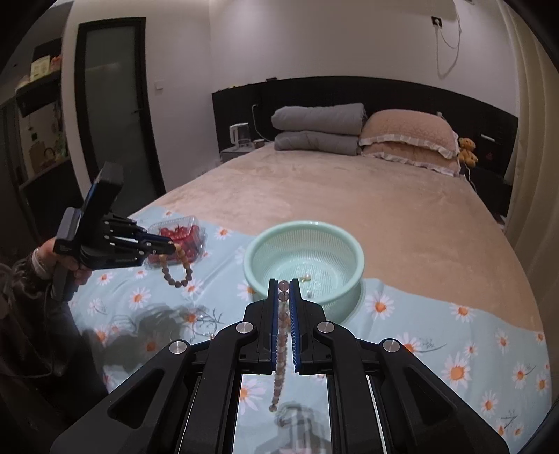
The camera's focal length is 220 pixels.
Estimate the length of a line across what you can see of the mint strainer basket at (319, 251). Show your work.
Actual size: about 20.5 cm
Opposite edges: (245, 252), (362, 273)
Apparent size = sqrt((362 - 245)^2 + (273 - 252)^2) = 119 px
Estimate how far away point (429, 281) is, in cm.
36.4
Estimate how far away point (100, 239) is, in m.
0.193
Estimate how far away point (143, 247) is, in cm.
24.3
